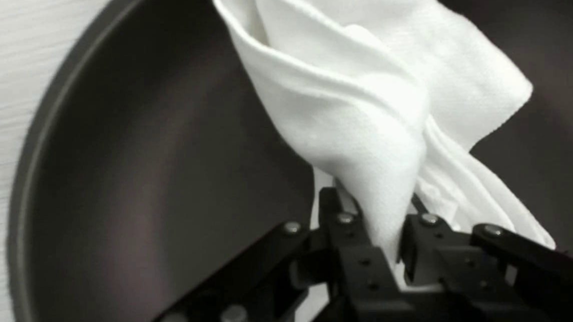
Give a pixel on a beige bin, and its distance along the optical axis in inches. no beige bin in this image
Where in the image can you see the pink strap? not visible
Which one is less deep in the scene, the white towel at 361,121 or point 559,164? the white towel at 361,121
